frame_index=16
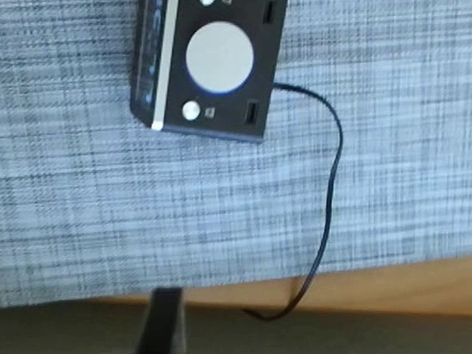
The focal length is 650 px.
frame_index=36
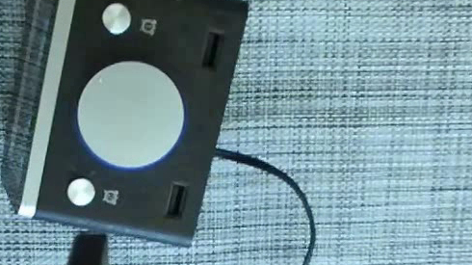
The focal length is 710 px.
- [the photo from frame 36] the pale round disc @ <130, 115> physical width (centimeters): 4.0
